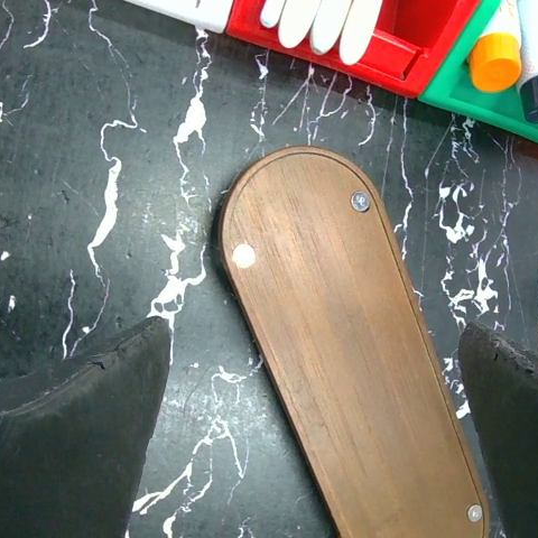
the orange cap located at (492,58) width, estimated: 3 centimetres.
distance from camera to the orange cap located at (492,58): 26 centimetres.
